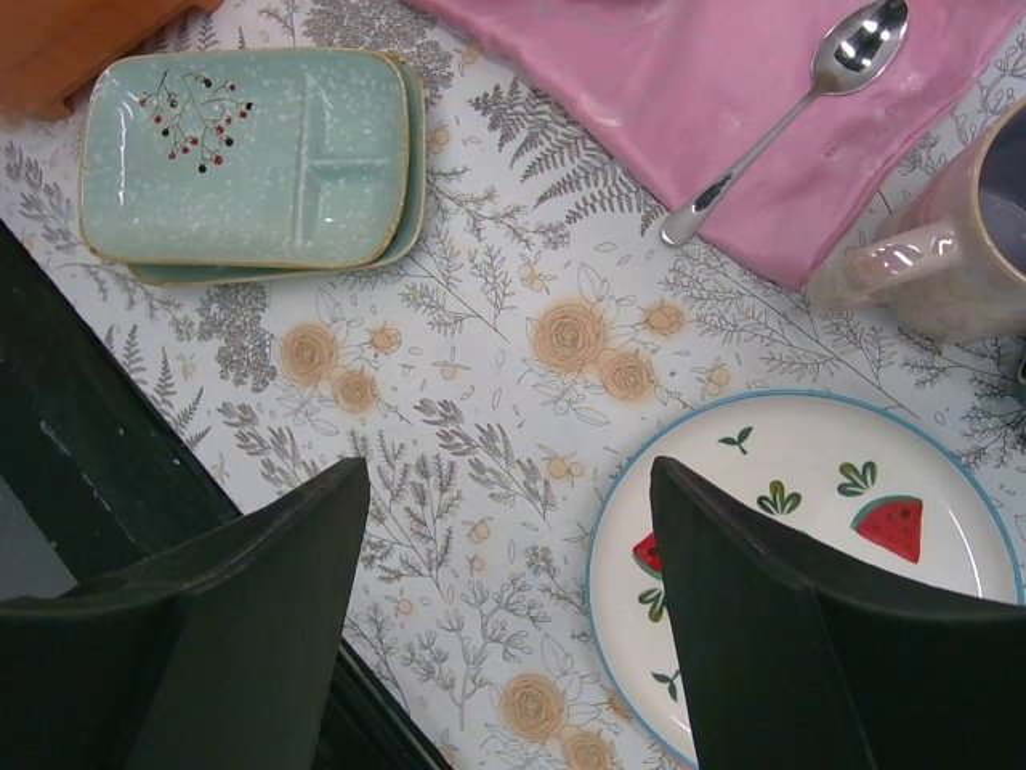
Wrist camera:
true width of the plate at (244, 159) = 134 millimeters
Euclidean the plate at (244, 159)–the spoon at (860, 47) = 363 millimeters
the plate at (244, 159) vs the spoon at (860, 47) nearer = the spoon
